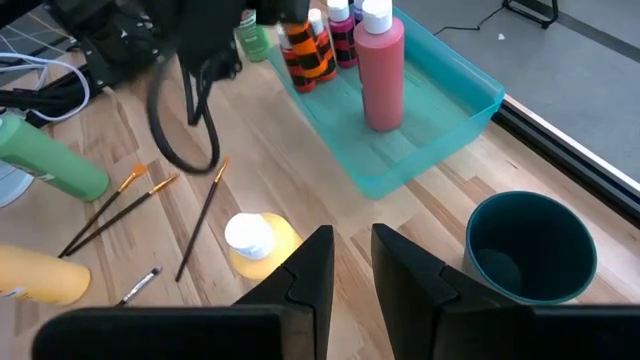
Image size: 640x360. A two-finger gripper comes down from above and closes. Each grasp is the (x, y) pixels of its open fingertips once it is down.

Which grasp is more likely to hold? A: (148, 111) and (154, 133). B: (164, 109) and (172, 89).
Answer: B

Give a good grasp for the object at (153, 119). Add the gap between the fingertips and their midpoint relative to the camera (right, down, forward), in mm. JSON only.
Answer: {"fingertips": [[131, 141], [179, 91]], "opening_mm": 80, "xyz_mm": [-198, -74, 373]}

